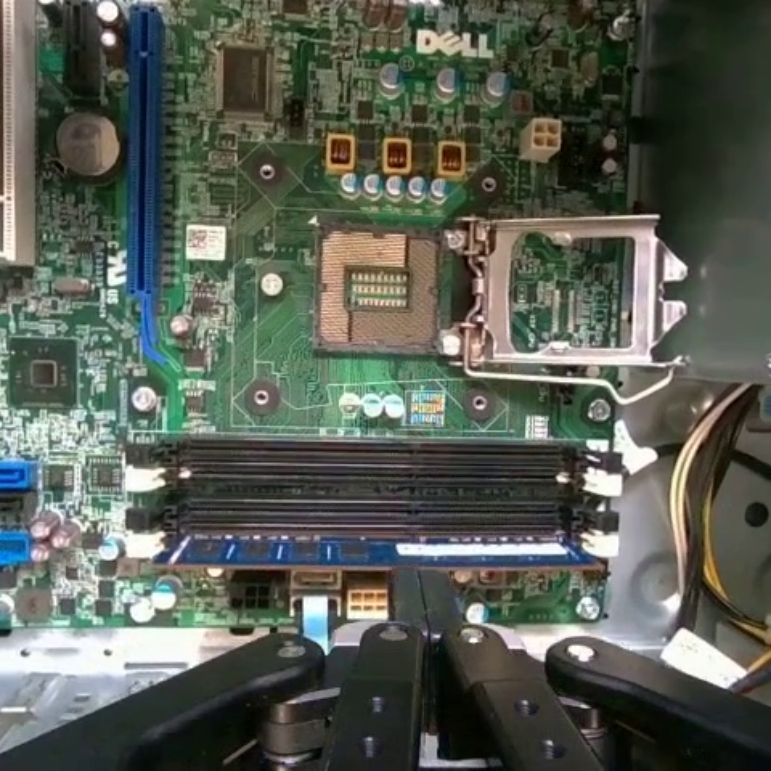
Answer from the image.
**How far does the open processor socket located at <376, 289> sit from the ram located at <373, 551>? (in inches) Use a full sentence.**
The Euclidean distance from the ram located at <373, 551> to the open processor socket located at <376, 289> measures 3.4in.

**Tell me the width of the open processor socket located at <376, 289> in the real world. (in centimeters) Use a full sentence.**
Measured across, the open processor socket located at <376, 289> comes to 4.0cm.

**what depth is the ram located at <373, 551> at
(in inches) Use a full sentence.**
The distance from the camera to the ram located at <373, 551> is 7.9in.

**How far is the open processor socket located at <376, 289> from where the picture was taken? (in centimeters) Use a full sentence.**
The distance from the camera to the open processor socket located at <376, 289> is 21.6cm.

